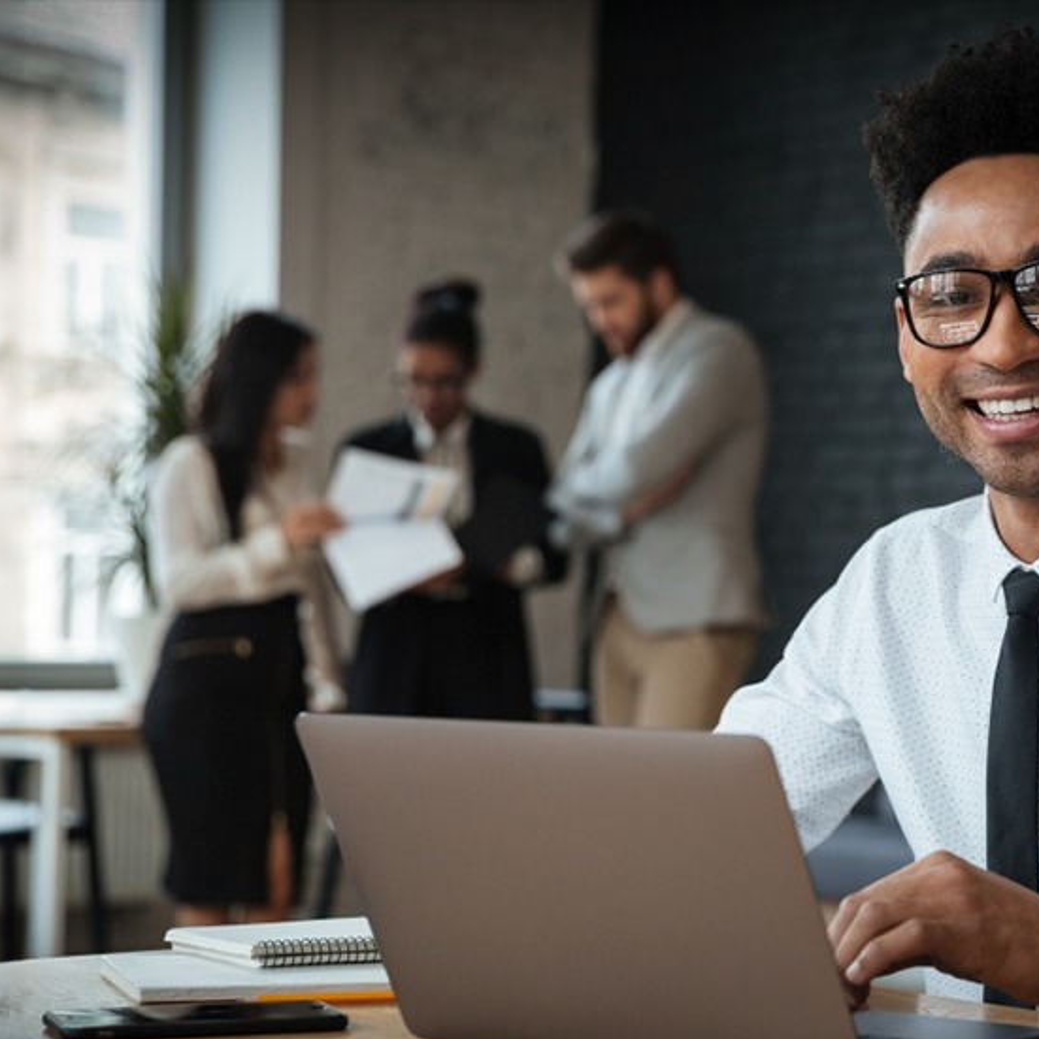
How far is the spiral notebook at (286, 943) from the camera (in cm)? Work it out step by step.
Edges: (172, 949), (376, 936)
Actual size ≈ 13.0 cm
Size in pixels = √((376 - 172)² + (949 - 936)²) = 204 px
Focal length ≈ 2340 px
Distance from the camera = focal length × actual size / size in pixels = 2340 × 13.0 / 204 = 149.1 cm
